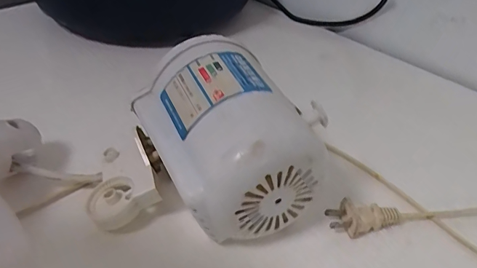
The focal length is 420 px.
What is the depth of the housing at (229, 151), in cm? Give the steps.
Endpoints: (183, 42), (292, 222)
True size: about 15.6 cm
Size in pixels = sqrt((292 - 183)^2 + (222 - 42)^2) = 210 px
Depth = focal length * true size / size in pixels = 420 * 15.6 / 210 = 31.2 cm
